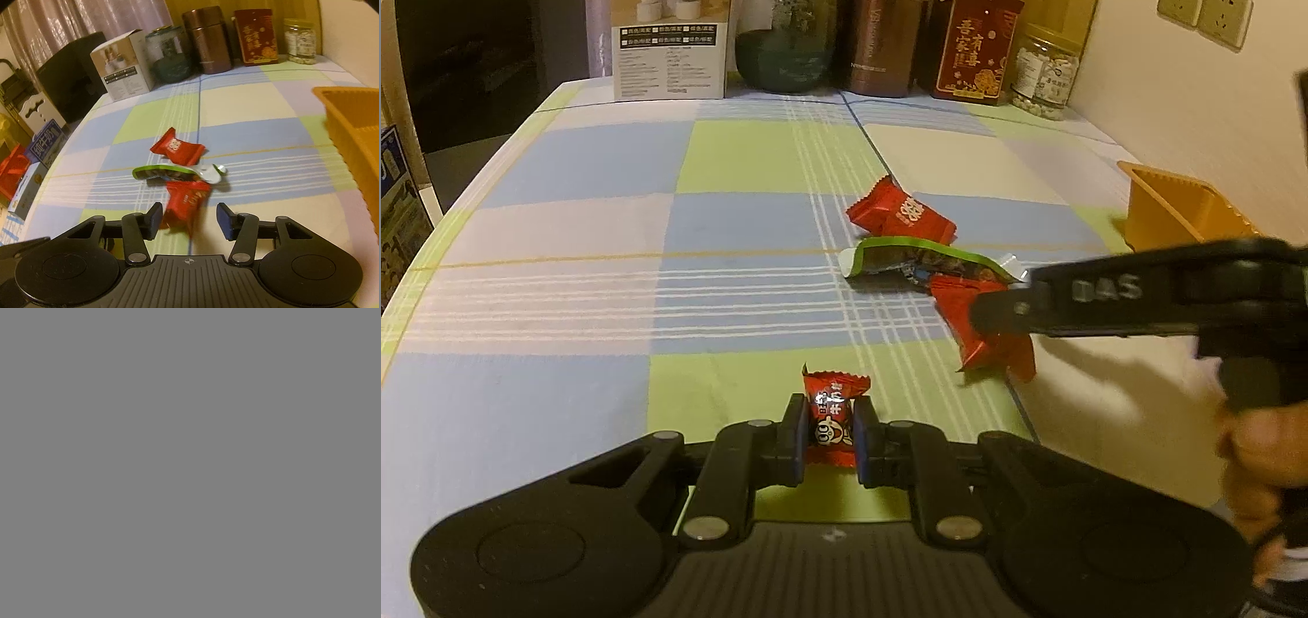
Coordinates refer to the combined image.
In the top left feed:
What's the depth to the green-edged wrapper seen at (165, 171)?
Around 0.213 meters.
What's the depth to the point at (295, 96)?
Around 0.285 meters.
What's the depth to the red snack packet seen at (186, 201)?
Around 0.178 meters.
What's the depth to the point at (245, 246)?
Around 0.064 meters.
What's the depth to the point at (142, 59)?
Around 0.418 meters.
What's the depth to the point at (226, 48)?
Around 0.398 meters.
